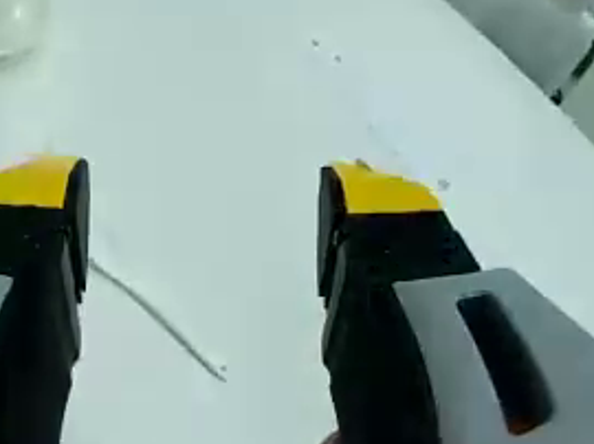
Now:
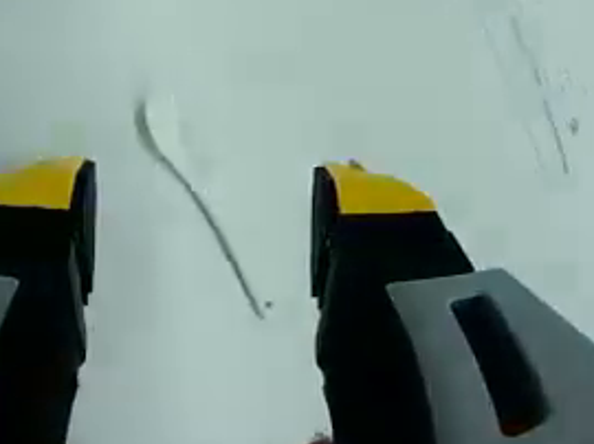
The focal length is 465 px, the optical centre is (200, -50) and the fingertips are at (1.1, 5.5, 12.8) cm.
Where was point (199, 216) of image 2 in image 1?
[137, 306]
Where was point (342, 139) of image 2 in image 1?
[244, 241]
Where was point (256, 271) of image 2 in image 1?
[204, 344]
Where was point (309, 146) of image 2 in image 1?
[223, 247]
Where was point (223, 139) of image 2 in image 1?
[146, 248]
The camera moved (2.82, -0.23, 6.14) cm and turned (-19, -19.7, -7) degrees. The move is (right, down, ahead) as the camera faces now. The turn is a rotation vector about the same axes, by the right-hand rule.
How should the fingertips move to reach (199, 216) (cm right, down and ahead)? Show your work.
Match in image 1: (137, 306)
Lens distortion: too large to triangulate
Depth ≈ 19.5 cm
Right of the camera ≈ 0.0 cm
Down from the camera ≈ 12.7 cm
Offset = (right, down, depth) - fingertips = (0.0, 12.7, 19.5) - (1.1, 5.5, 12.8) = (-1.1, 7.2, 6.7) cm
Would closing now pinch that exact spot? no
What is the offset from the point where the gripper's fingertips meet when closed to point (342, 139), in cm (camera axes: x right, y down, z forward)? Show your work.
Match in image 1: (244, 241)
Lens distortion: too large to triangulate
Depth ≈ 24.0 cm
Right of the camera ≈ 8.1 cm
Down from the camera ≈ 10.8 cm
Offset = (right, down, depth) - fingertips = (8.1, 10.8, 24.0) - (1.1, 5.5, 12.8) = (7.0, 5.3, 11.2) cm
Would closing now pinch that exact spot? no
